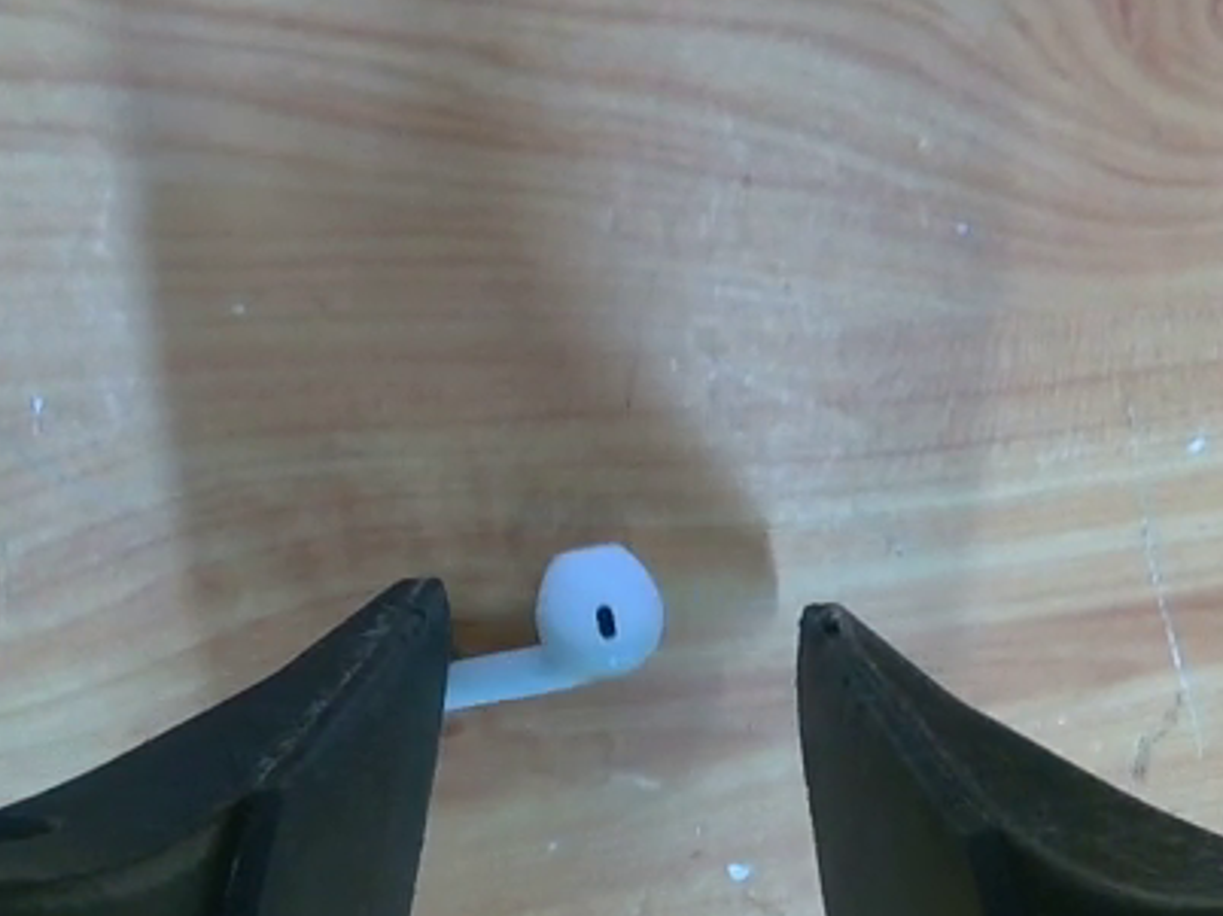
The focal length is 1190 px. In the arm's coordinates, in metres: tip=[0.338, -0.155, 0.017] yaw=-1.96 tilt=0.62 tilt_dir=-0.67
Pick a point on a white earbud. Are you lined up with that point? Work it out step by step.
White earbud: at (600, 607)
Going straight down, the gripper lands at: (606, 608)
Error right in the image ≈ -0.001 m
Error up in the image ≈ 0.000 m
Image right, in the arm's axes = (cos(yaw), sin(yaw)) = (cos(-1.96), sin(-1.96)) = (-0.379, -0.925)
Image up, in the arm's axes = (-sin(yaw), cos(yaw)) = (0.925, -0.379)
Move = error right × image right + error up × image up = -0.001 × (-0.379, -0.925) + 0.000 × (0.925, -0.379) = (0.000, 0.001) m
Goal = tip + move = (0.338, -0.155) + (0.000, 0.001) = (0.338, -0.154) m
Length of the move = √(0.000² + 0.001²) = 0.001 m
Lined up (within 0.02 m)? 0.001 < 0.02, so yes
